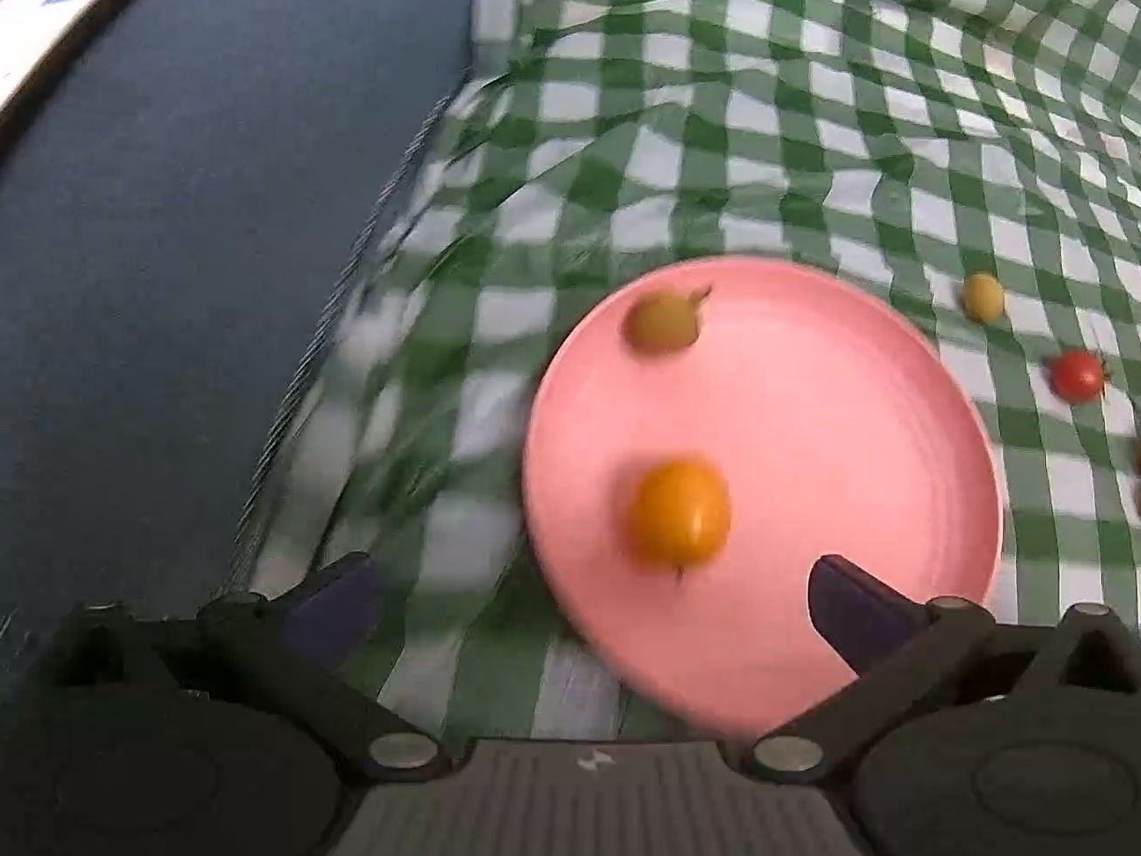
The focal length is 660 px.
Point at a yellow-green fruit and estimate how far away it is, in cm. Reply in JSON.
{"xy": [660, 320], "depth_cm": 27.0}
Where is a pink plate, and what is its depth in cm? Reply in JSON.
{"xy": [791, 429], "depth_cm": 27.5}
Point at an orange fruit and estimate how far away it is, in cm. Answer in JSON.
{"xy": [680, 514], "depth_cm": 22.5}
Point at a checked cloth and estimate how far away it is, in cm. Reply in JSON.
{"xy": [791, 77], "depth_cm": 40.2}
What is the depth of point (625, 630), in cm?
21.6
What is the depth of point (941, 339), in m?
0.319
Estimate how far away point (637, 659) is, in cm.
20.8
